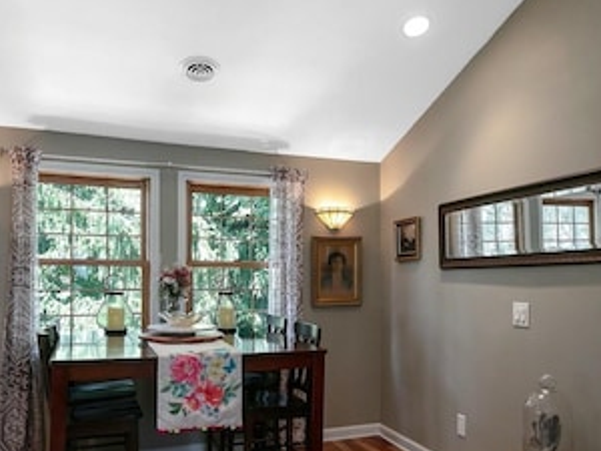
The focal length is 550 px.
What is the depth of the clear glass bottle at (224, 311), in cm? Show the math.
Edge pixels: (226, 289), (226, 333)
Actual size ≈ 28.4 cm
Size in pixels = 333 - 289 = 44 px
Depth = focal length * actual size / size in pixels = 550 * 28.4 / 44 = 355.0 cm
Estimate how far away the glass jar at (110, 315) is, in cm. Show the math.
Edge pixels: (112, 289), (113, 336)
Actual size ≈ 28.2 cm
Size in pixels = sqrt((113 - 112)^2 + (336 - 289)^2) = 47 px
Depth = focal length * actual size / size in pixels = 550 * 28.2 / 47 = 330.0 cm
